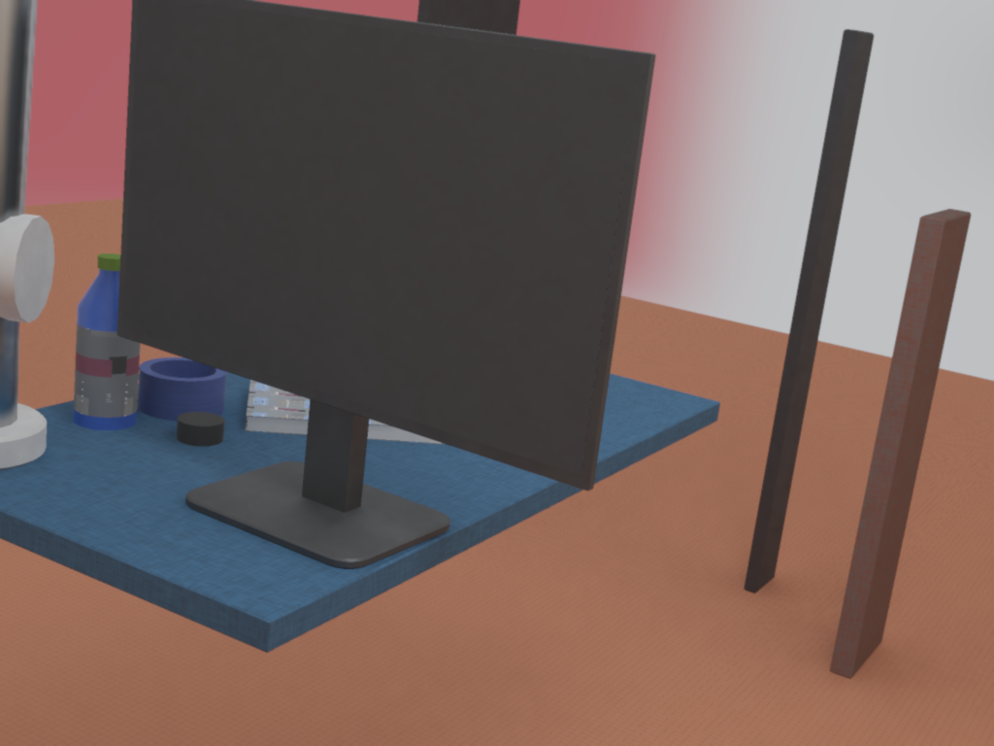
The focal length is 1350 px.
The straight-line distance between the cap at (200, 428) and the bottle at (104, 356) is 0.4 feet.
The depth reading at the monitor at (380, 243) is 4.0 feet.
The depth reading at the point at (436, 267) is 3.9 feet.
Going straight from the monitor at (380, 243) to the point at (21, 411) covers 1.5 feet.
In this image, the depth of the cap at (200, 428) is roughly 4.8 feet.
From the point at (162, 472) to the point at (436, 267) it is 1.3 feet.
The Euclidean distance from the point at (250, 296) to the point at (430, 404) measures 0.8 feet.
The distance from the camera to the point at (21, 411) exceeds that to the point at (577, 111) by 1.0 feet.
